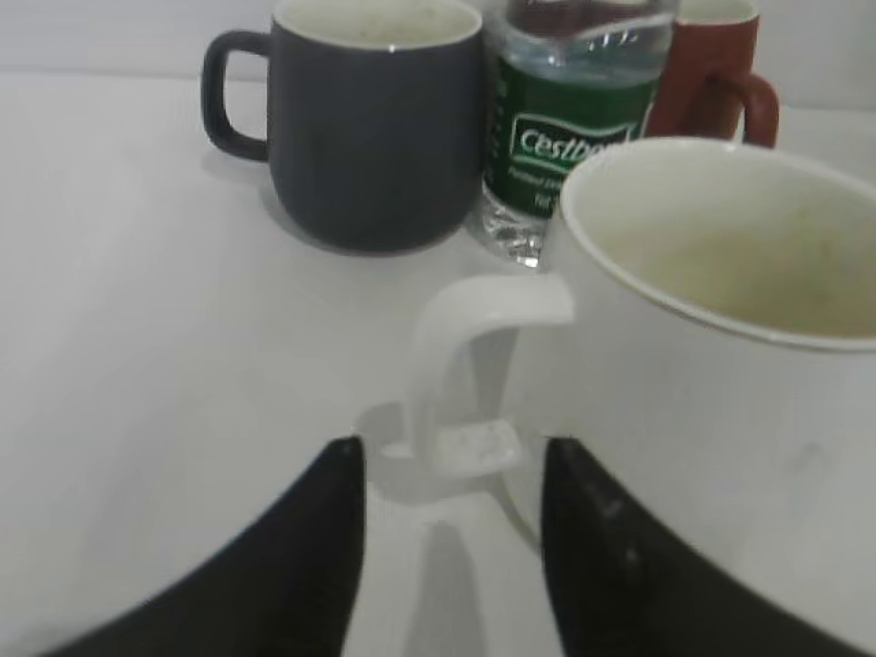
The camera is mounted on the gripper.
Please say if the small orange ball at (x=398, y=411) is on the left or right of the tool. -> I can't find the small orange ball in this picture.
